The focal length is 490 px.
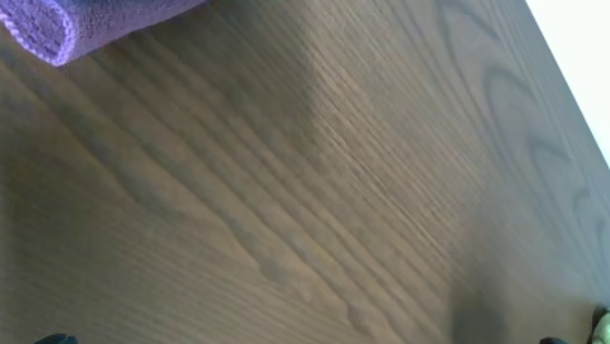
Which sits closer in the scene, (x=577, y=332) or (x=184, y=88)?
(x=184, y=88)

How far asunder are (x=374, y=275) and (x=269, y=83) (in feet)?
0.497

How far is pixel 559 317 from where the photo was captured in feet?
1.799

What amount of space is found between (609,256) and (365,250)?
0.497 m

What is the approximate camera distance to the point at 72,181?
203 millimetres

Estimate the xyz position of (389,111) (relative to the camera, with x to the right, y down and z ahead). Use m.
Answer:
(0.058, -0.042, 0.339)

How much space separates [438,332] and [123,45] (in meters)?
0.314

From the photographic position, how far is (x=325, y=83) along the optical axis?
0.980 feet

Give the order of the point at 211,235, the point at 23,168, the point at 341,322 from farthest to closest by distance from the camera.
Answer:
the point at 341,322
the point at 211,235
the point at 23,168

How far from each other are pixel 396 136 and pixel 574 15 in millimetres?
270

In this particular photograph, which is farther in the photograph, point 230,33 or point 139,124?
point 230,33

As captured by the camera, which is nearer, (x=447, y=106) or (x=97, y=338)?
(x=97, y=338)

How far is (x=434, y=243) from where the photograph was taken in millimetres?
380

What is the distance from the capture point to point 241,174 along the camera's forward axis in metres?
0.259

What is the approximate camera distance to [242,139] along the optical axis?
0.852 ft

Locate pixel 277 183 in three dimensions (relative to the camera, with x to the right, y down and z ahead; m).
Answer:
(-0.016, 0.007, 0.276)

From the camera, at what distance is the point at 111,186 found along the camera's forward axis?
214mm

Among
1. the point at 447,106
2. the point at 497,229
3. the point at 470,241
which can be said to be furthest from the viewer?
the point at 497,229

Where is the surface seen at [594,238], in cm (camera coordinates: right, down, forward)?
(36.6, 8.4, 61.2)

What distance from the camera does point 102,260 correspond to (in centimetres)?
21.2

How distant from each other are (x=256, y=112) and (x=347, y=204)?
0.293ft

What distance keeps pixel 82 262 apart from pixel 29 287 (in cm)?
2.2

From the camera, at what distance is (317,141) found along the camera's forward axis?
0.295m
